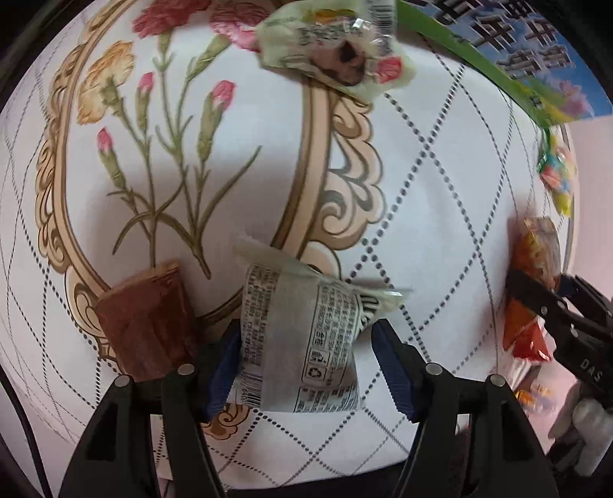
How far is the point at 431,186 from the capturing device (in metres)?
0.089

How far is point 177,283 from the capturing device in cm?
8.6

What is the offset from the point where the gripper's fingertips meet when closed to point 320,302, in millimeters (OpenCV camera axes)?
(5, -19, -44)

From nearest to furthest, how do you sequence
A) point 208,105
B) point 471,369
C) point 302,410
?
point 208,105 < point 302,410 < point 471,369

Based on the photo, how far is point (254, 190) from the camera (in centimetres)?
8.4

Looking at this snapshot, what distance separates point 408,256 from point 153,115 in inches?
4.87

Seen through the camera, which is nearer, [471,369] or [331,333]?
[331,333]

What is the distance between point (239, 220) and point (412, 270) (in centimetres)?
7.5

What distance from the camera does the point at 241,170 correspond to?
81 millimetres

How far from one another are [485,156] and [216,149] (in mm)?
129

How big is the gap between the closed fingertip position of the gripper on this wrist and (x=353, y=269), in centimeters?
5.0

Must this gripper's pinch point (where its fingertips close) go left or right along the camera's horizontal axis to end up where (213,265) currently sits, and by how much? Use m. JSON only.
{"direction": "left", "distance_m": 0.037}

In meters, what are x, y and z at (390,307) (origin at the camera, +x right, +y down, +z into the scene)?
(0.037, 0.021, 0.099)

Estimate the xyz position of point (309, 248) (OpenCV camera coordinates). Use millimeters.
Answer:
(1, -5, 92)

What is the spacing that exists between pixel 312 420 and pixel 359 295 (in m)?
0.083

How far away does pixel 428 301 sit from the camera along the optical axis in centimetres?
10.1

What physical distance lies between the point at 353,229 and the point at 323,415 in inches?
4.12

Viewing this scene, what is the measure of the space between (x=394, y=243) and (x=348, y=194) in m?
0.028

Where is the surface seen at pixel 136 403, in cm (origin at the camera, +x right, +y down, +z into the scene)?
(-5.2, 4.3, 4.7)

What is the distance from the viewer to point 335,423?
117 millimetres

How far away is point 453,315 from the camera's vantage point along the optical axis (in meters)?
0.105

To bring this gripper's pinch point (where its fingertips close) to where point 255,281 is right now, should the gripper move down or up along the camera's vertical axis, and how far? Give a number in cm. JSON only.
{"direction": "up", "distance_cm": 2.7}

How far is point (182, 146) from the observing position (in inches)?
2.90

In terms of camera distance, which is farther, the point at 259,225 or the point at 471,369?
the point at 471,369

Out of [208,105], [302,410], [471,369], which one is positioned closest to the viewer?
[208,105]

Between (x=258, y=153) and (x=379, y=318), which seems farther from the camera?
(x=379, y=318)

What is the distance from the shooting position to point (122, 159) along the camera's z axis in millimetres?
68
